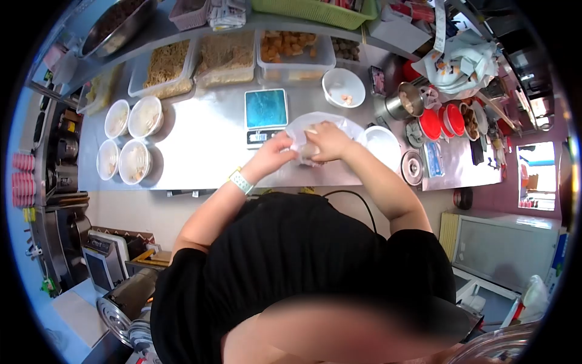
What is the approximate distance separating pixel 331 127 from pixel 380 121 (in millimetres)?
326

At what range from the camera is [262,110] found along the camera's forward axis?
1.910 ft

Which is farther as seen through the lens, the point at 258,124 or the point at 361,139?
the point at 258,124

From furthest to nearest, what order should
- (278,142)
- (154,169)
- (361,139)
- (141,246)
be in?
(141,246)
(154,169)
(361,139)
(278,142)

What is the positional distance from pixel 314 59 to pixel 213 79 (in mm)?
393

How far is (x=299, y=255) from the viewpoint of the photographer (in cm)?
23.0

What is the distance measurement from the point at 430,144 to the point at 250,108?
0.810 meters

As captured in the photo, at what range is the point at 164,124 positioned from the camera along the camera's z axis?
0.588m

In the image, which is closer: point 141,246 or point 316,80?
point 316,80

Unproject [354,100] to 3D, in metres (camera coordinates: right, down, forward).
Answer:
(0.252, -0.324, 0.644)

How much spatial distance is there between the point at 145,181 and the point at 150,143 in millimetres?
154

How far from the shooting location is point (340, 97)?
67.1cm

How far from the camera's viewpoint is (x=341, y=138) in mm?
450

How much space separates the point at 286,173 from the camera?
642mm

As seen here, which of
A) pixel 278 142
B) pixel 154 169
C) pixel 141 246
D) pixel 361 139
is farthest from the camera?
pixel 141 246

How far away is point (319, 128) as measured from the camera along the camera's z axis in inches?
19.14

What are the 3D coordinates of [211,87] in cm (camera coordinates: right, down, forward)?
(-29.1, -35.9, 58.2)

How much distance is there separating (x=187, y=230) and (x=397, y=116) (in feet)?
2.963

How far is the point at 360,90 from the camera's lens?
24.13 inches

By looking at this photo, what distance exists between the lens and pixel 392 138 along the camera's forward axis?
60.0cm

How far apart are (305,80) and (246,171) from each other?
1.532 feet

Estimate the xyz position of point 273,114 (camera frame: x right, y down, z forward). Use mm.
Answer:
(-53, -231, 591)

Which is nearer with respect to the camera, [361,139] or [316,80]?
[361,139]
